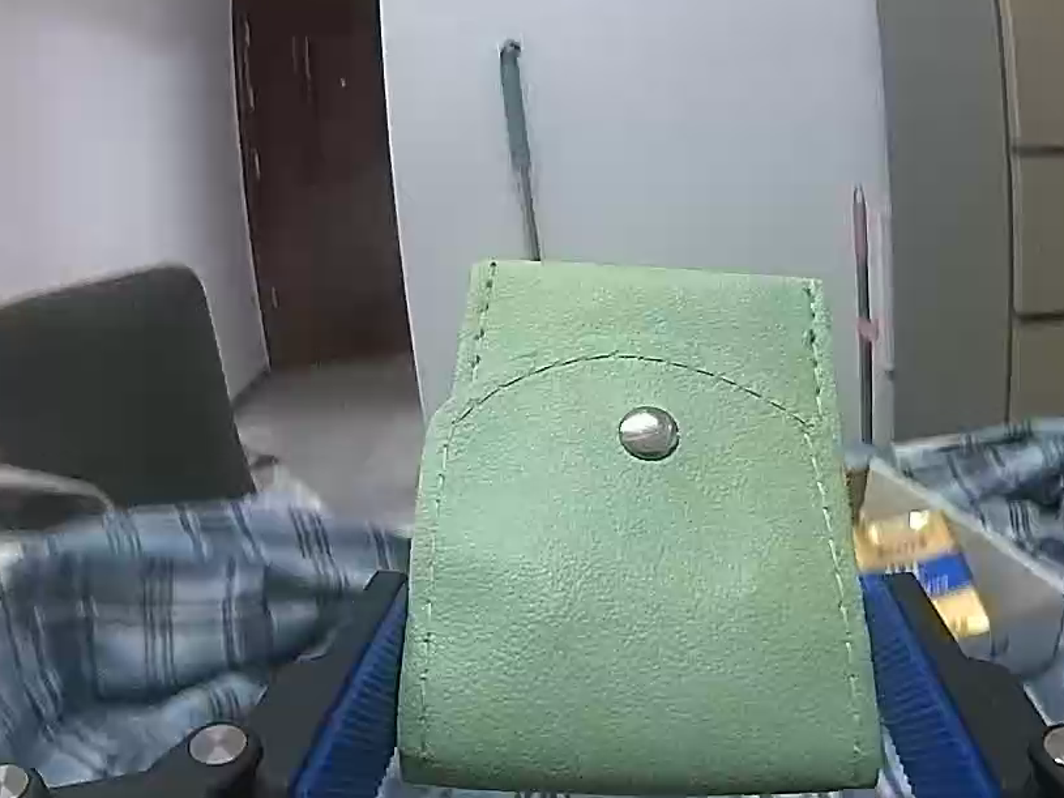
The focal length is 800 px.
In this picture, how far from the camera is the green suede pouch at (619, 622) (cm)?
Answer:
~11.3 centimeters.
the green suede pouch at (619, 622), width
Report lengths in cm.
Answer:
~6.9 centimeters.
